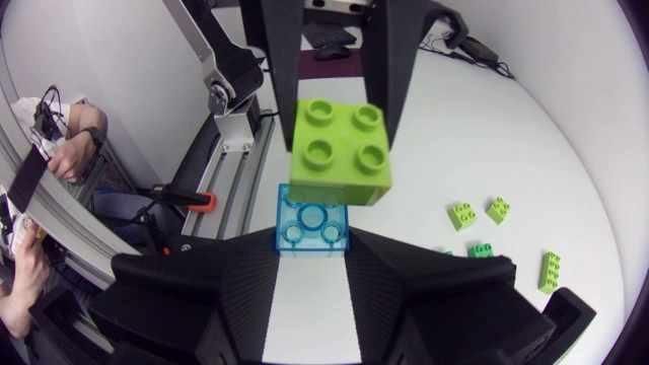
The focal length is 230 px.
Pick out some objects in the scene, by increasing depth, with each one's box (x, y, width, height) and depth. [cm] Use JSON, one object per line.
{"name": "black computer mouse", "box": [313, 44, 39, 17], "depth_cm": 65.9}
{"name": "black power adapter", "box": [459, 36, 40, 28], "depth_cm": 68.8}
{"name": "black keyboard", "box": [302, 23, 55, 26], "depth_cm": 83.9}

